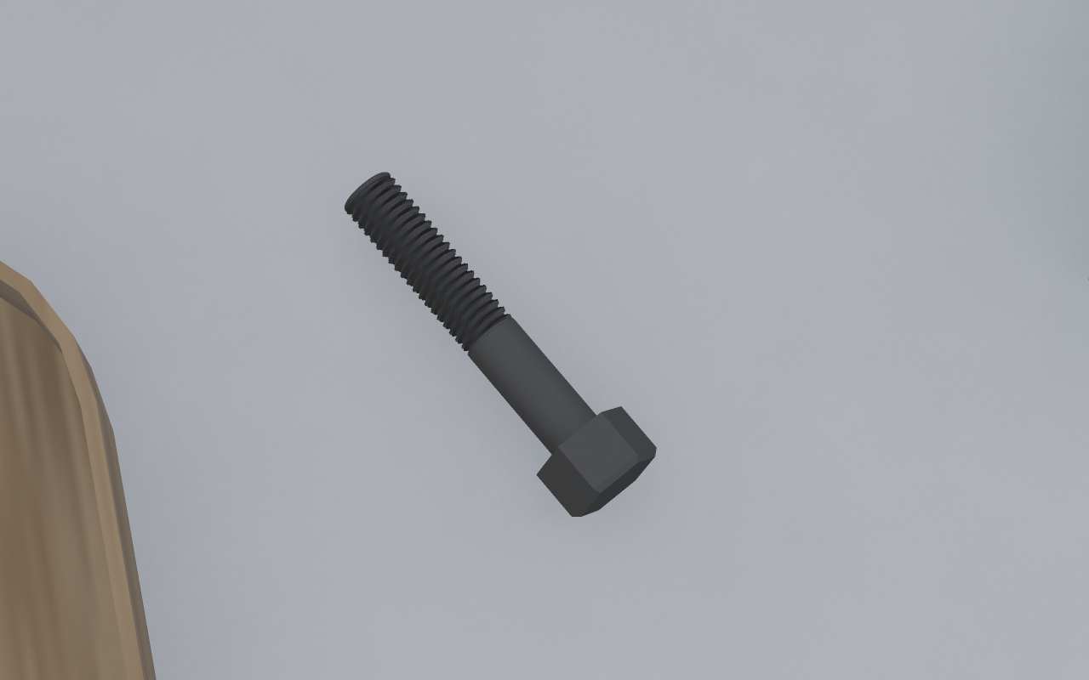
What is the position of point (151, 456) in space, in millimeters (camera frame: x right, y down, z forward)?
(-65, 19, 515)

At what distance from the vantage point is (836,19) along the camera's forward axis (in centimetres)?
53.5

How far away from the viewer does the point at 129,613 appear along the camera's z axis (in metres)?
0.49

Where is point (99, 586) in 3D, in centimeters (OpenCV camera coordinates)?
(-7.2, 4.0, 50.7)

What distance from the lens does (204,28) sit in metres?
0.54

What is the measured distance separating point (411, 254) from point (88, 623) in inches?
3.13

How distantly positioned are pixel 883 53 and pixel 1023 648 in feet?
0.34

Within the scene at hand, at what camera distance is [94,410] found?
496 millimetres

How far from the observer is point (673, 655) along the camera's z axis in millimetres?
507

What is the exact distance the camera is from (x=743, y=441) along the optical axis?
1.694ft

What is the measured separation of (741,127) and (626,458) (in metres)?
0.07

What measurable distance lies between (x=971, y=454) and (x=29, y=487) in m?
0.15

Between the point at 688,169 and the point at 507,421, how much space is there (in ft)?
0.17

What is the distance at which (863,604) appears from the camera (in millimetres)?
509

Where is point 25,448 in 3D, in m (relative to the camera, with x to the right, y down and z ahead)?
(-0.085, 0.018, 0.513)

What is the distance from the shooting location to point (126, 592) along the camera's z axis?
488 millimetres

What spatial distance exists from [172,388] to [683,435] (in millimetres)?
85

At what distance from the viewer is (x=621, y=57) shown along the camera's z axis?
53.4cm
